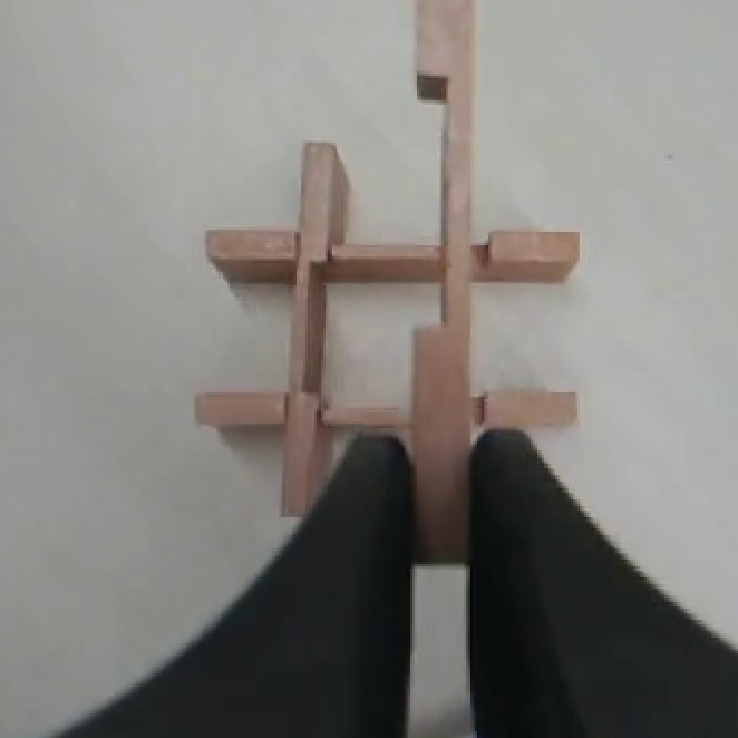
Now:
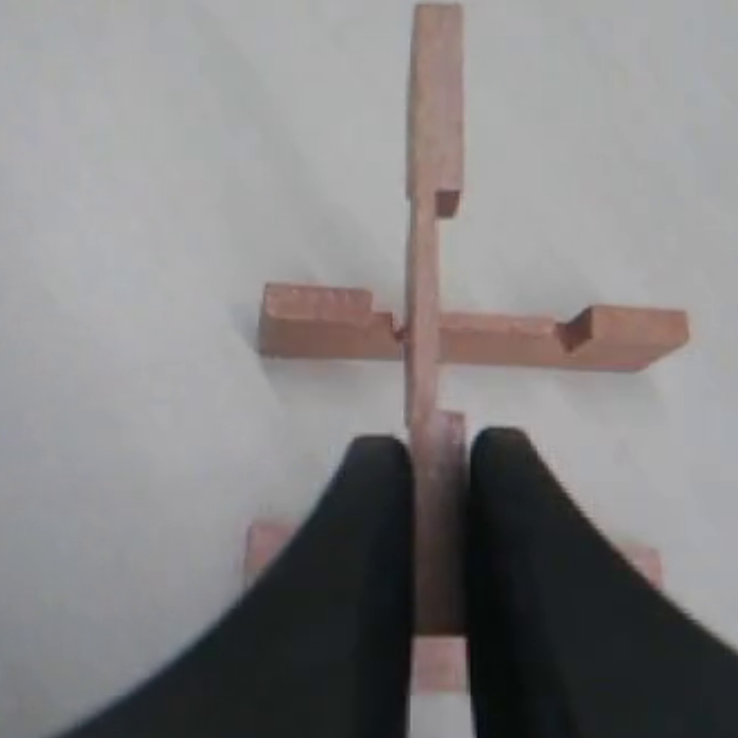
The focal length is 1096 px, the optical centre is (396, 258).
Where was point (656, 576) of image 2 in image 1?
[558, 438]
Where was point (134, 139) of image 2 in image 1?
[87, 112]
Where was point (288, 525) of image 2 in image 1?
[240, 421]
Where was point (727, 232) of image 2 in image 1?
[625, 125]
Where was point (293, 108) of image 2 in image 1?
[219, 65]
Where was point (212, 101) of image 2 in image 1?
[150, 69]
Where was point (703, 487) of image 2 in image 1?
[603, 358]
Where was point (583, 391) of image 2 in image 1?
[490, 285]
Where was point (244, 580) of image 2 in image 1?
[207, 468]
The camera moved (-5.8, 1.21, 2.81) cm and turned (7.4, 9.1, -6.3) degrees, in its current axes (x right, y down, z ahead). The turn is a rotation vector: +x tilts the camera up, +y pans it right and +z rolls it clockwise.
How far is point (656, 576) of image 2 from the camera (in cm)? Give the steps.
In image 1: (558, 438)
Lens distortion: small
With the camera's turn undone = (558, 438) rotated by (-7.4, -9.1, 6.3) degrees = (356, 593)
Parallax in x = 356 - 656 = -300 px
Pixels from centre = 356 - 396 = -40 px
Depth = (focal length * move right - pixels from centre * move ahead) / parallax = (1096 * (-5.8) - (-40) * 2.81) / (-300) = (-6356.8 - (-112.4)) / (-300) = -6244.4 / (-300) = 20.8 cm
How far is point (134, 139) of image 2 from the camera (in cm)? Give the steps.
In image 1: (87, 112)
Lens distortion: small
With the camera's turn undone = (87, 112) rotated by (-7.4, -9.1, 6.3) degrees = (-95, 206)
Parallax in x = -95 - 134 = -229 px
Pixels from centre = -95 - 396 = -491 px
Depth = (focal length * move right - pixels from centre * move ahead) / parallax = (1096 * (-5.8) - (-491) * 2.81) / (-229) = (-6356.8 - (-1379.71)) / (-229) = -4977.09 / (-229) = 21.7 cm
